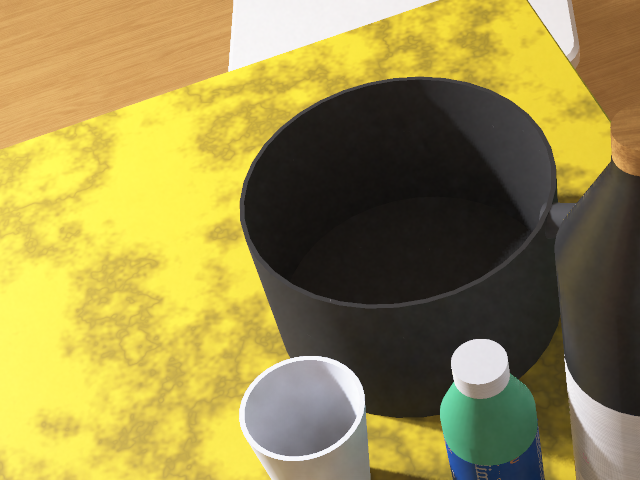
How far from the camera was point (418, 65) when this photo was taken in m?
1.156

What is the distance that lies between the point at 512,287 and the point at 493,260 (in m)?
0.133

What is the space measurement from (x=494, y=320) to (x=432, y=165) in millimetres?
184

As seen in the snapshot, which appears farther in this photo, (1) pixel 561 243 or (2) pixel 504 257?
(2) pixel 504 257

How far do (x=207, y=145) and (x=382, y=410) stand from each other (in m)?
0.306

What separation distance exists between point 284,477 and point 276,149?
0.237m

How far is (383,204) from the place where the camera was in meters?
1.055

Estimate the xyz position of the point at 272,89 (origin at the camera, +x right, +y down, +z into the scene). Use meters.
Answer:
(-0.038, -0.121, 1.168)

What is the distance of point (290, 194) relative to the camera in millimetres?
995

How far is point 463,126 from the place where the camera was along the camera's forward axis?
98.9 cm

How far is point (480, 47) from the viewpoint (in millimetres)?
1157

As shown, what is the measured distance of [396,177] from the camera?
1.038 m

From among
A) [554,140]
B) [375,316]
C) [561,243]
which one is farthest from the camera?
[554,140]

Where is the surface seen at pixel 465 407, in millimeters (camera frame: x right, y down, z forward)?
(78, 89, 776)

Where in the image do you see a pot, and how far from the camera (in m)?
(407, 233), 1.031 m

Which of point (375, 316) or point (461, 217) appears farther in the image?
point (461, 217)

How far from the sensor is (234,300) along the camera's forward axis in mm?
1024

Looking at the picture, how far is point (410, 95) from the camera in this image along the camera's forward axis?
3.223 feet
